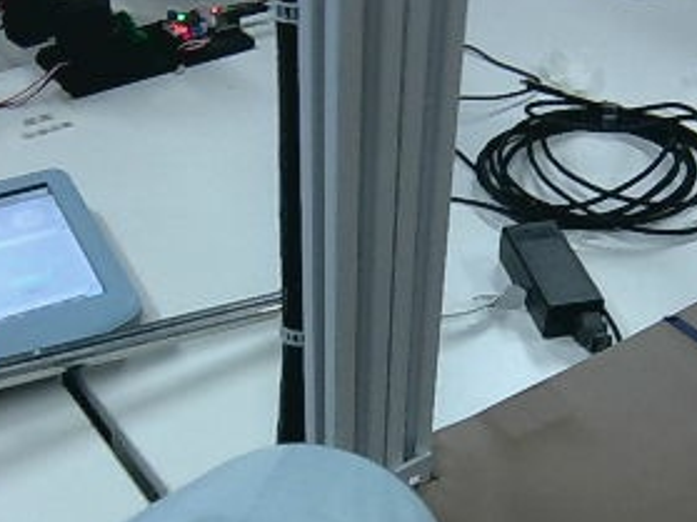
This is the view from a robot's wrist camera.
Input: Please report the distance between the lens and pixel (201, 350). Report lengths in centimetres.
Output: Approximately 82.5 centimetres.
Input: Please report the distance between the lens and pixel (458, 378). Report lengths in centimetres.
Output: Approximately 80.1 centimetres.
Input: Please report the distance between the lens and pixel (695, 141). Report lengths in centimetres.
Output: Approximately 104.7 centimetres.
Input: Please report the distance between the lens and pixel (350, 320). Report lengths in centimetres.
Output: Approximately 51.2 centimetres.
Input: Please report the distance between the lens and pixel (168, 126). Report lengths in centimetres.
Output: Approximately 107.9 centimetres.
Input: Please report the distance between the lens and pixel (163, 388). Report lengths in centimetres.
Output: Approximately 79.3 centimetres.
